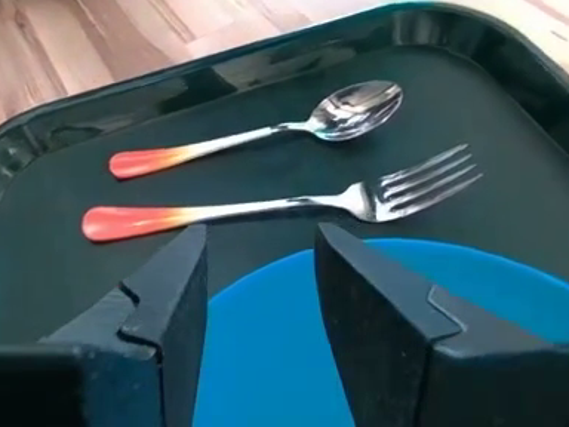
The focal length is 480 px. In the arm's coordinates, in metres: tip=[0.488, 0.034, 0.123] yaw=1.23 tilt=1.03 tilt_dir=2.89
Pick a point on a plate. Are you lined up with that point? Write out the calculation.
Plate: at (508, 301)
Where the gripper would land if lowered vertically: (283, 379)
Gap right in the picture ≈ 0.099 m
Gap up in the picture ≈ 0.027 m
Picture right, in the arm's axes = (cos(yaw), sin(yaw)) = (cos(1.23), sin(1.23)) = (0.334, 0.942)
Picture up, in the arm's axes = (-sin(yaw), cos(yaw)) = (-0.942, 0.334)
Move = gap right × picture right + gap up × picture up = 0.099 × (0.334, 0.942) + 0.027 × (-0.942, 0.334) = (0.008, 0.102) m
Goal = tip + move = (0.488, 0.034) + (0.008, 0.102) = (0.496, 0.136) m
Length of the move = √(0.008² + 0.102²) = 0.102 m
Lined up (within 0.02 m)? 0.102 ≥ 0.02, so no
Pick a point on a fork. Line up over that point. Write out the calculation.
Fork: at (286, 208)
Where the gripper would land if lowered vertically: (283, 379)
Gap right in the picture ≈ 0.008 m
Gap up in the picture ≈ 0.088 m
Picture right, in the arm's axes = (cos(yaw), sin(yaw)) = (cos(1.23), sin(1.23)) = (0.334, 0.942)
Picture up, in the arm's axes = (-sin(yaw), cos(yaw)) = (-0.942, 0.334)
Move = gap right × picture right + gap up × picture up = 0.008 × (0.334, 0.942) + 0.088 × (-0.942, 0.334) = (-0.080, 0.037) m
Goal = tip + move = (0.488, 0.034) + (-0.080, 0.037) = (0.408, 0.071) m
Length of the move = √((-0.080)² + 0.037²) = 0.088 m
Lined up to begin with (within 0.02 m)? 0.088 ≥ 0.02, so no
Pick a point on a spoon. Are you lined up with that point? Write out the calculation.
Spoon: at (255, 137)
Where the gripper would land if lowered vertically: (283, 379)
Gap right in the picture ≈ -0.006 m
Gap up in the picture ≈ 0.135 m
Picture right, in the arm's axes = (cos(yaw), sin(yaw)) = (cos(1.23), sin(1.23)) = (0.334, 0.942)
Picture up, in the arm's axes = (-sin(yaw), cos(yaw)) = (-0.942, 0.334)
Move = gap right × picture right + gap up × picture up = -0.006 × (0.334, 0.942) + 0.135 × (-0.942, 0.334) = (-0.129, 0.039) m
Goal = tip + move = (0.488, 0.034) + (-0.129, 0.039) = (0.359, 0.073) m
Length of the move = √((-0.129)² + 0.039²) = 0.135 m
Lined up (within 0.02 m)? 0.135 ≥ 0.02, so no
